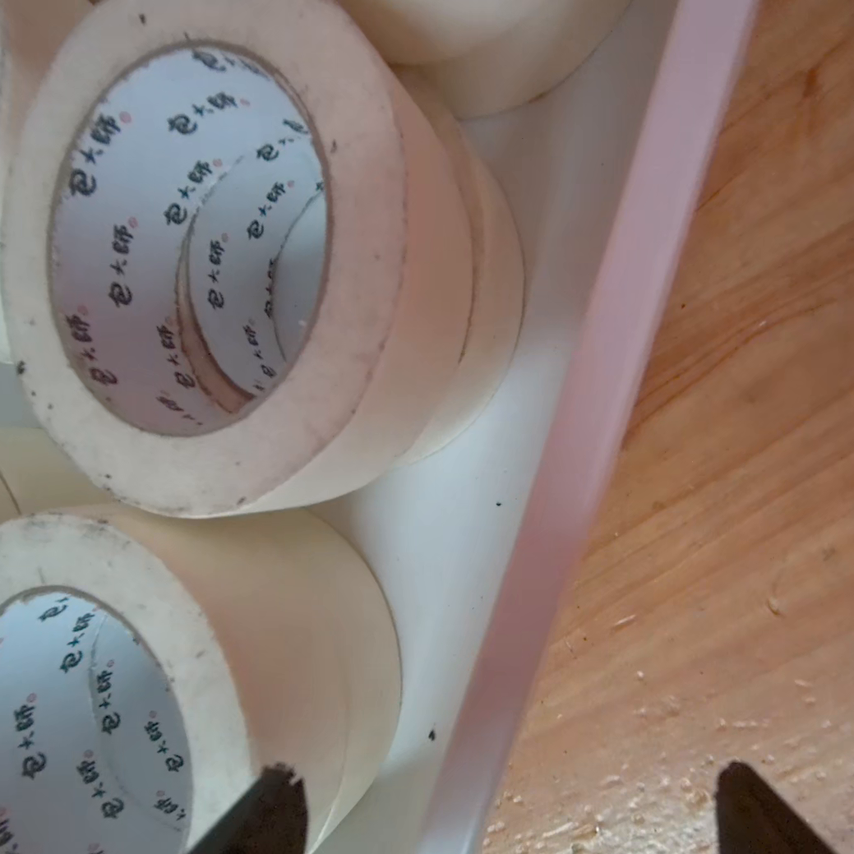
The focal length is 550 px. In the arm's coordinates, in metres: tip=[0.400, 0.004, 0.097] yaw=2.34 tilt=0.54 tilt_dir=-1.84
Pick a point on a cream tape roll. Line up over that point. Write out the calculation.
Cream tape roll: pixel (64, 792)
Where the gripper would land: (588, 657)
Error right in the picture ≈ -0.134 m
Error up in the picture ≈ -0.029 m
Picture right, in the arm's axes = (cos(yaw), sin(yaw)) = (cos(2.34), sin(2.34)) = (-0.696, 0.718)
Picture up, in the arm's axes = (-sin(yaw), cos(yaw)) = (-0.718, -0.696)
Move = error right * picture right + error up * picture up = -0.134 * (-0.696, 0.718) + (-0.029) * (-0.718, -0.696) = (0.114, -0.076) m
New position = tip + move = (0.400, 0.004) + (0.114, -0.076) = (0.514, -0.072) m
Distance to move = sqrt(0.114^2 + (-0.076)^2) = 0.137 m
Already lined up (within 0.02 m)? 0.137 >= 0.02, so no
